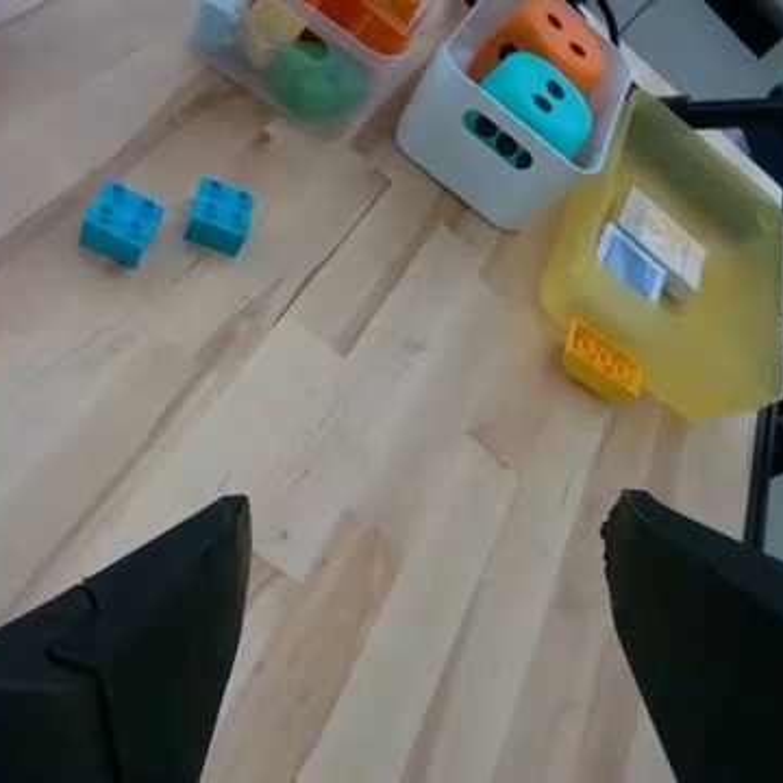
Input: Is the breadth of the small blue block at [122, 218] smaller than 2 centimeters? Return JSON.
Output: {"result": false}
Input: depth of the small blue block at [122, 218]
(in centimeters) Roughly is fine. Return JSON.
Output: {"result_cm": 36}
